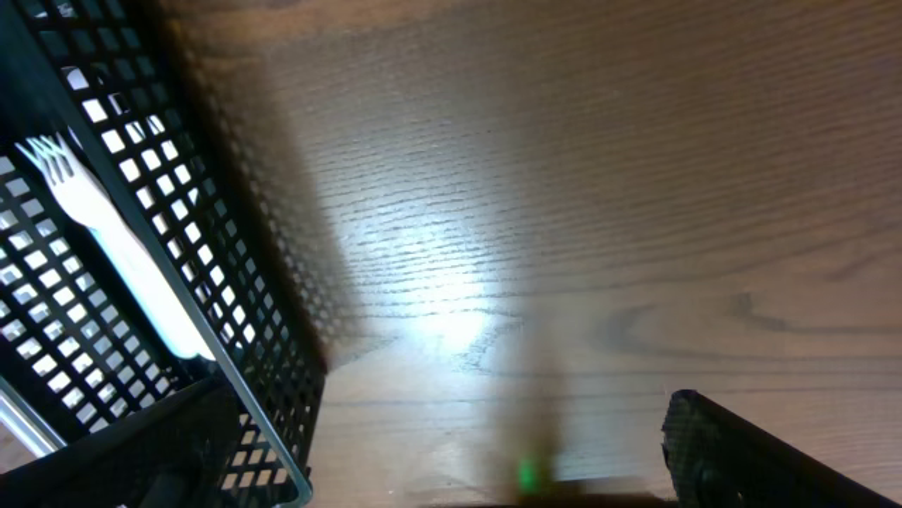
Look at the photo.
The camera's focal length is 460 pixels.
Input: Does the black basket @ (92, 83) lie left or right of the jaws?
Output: Should be left.
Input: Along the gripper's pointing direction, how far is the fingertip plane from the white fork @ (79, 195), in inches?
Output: 6.6 in forward.
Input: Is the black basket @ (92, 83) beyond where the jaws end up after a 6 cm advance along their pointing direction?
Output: Yes
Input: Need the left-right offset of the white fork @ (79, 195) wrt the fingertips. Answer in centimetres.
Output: 20.4 cm to the left, more or less.
